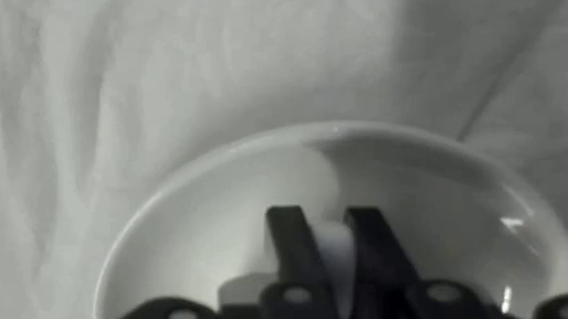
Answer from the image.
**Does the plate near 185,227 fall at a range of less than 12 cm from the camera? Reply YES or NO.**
NO.

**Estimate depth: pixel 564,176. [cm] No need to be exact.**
21

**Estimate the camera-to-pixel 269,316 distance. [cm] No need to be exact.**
12

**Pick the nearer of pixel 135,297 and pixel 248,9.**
pixel 248,9

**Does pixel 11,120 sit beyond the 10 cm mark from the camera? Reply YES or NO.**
YES.

